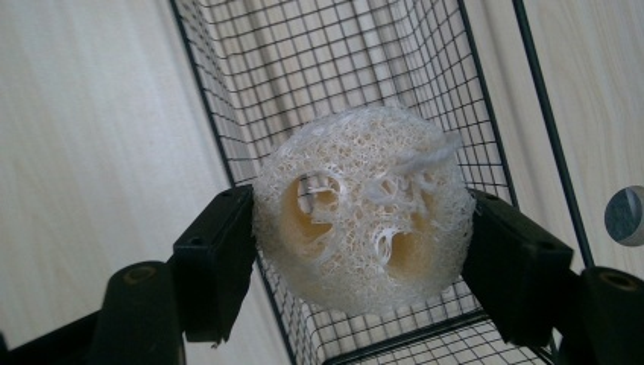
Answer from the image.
1. Tell me which of the loofah and the basket sits nearer to the lens. Answer in a sentence.
The loofah is closer.
2. Check whether the loofah measures more than 0.9 inches from side to side.
yes
